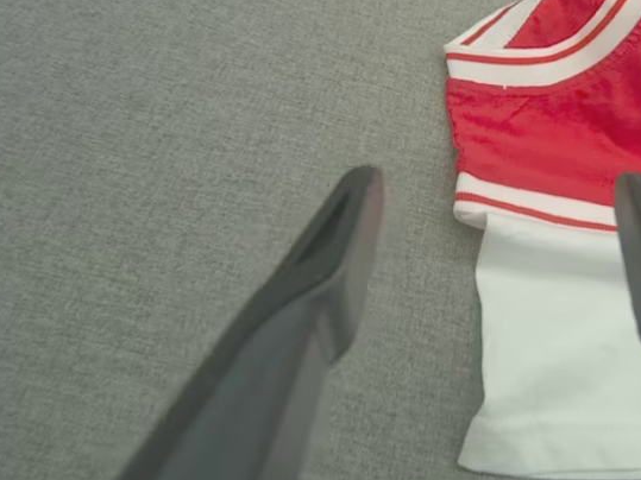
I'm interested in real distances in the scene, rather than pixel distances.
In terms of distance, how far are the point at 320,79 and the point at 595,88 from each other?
4.80 inches

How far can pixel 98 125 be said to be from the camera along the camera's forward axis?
235 mm

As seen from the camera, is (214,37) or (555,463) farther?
(214,37)

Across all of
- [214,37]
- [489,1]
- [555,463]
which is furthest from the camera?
[489,1]

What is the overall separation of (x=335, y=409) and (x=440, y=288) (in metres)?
0.05

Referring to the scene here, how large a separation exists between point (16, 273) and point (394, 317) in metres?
0.12

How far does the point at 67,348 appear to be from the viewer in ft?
0.66

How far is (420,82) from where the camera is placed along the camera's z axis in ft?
0.83

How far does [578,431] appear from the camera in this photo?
0.614ft

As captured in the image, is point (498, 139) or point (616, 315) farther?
point (498, 139)

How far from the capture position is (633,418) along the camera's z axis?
7.38 inches

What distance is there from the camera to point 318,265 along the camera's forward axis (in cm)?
8.5

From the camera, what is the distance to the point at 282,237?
8.54 inches

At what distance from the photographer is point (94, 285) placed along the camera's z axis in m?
0.21

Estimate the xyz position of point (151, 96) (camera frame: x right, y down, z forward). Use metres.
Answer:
(-0.064, -0.056, 0.242)

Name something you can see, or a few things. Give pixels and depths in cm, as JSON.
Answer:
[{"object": "white sleeve", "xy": [566, 355], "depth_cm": 19.4}]

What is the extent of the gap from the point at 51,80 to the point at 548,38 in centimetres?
20.5

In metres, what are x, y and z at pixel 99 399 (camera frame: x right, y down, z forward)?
(-0.062, 0.045, 0.197)
